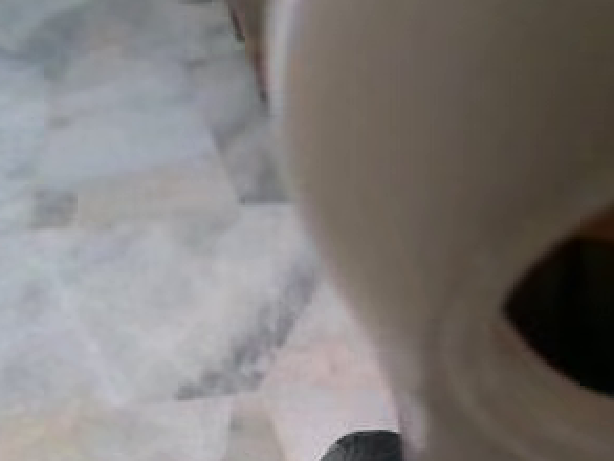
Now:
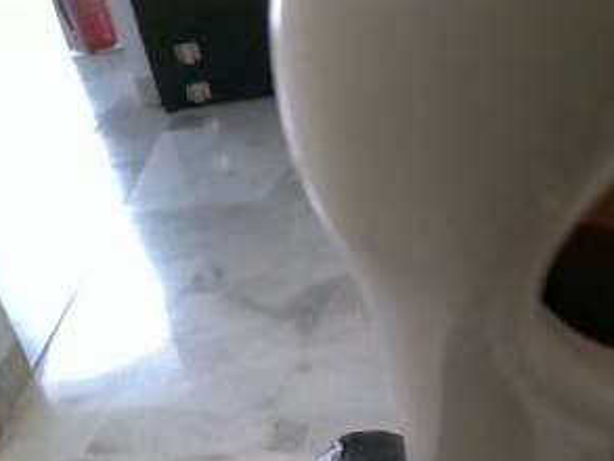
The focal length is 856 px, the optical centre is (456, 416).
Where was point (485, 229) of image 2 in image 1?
moved
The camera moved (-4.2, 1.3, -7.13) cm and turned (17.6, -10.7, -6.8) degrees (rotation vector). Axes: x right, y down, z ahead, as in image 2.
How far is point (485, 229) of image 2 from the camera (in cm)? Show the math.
Match in image 1: it moved, so can't triangulate
Depth ≈ 5.4 cm
